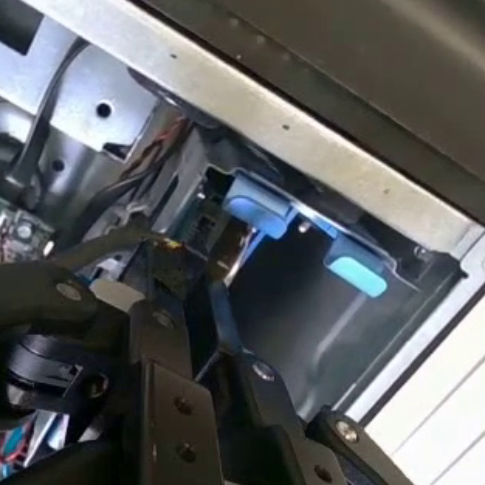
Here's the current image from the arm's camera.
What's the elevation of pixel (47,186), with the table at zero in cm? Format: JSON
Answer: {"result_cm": 0.0}
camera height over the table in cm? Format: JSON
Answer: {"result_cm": 29.9}
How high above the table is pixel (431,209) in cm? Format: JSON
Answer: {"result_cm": 16.4}
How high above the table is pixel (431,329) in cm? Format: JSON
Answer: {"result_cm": 16.3}
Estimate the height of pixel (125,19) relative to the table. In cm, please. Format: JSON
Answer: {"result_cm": 16.3}
